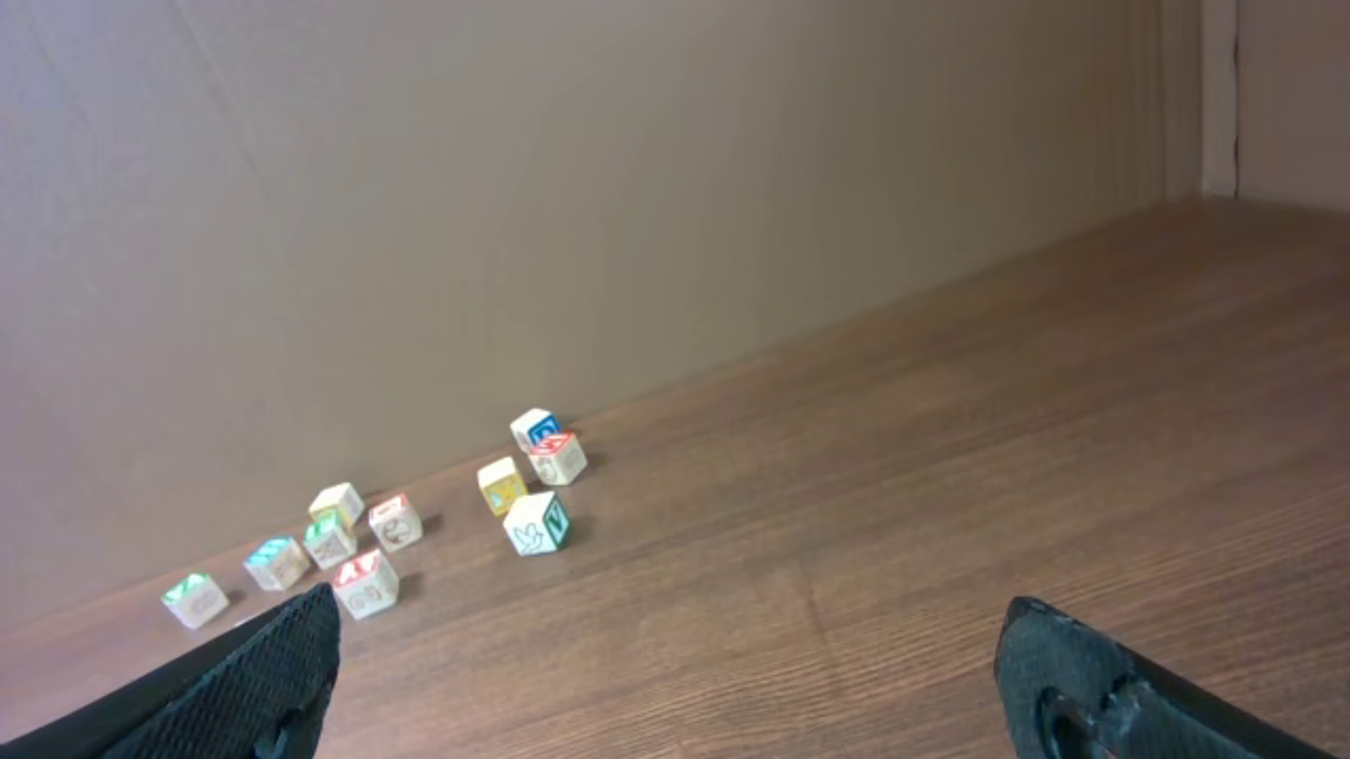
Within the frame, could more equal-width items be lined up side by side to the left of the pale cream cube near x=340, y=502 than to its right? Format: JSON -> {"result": "no"}
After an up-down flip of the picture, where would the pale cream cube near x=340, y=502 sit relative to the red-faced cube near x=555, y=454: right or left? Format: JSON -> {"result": "left"}
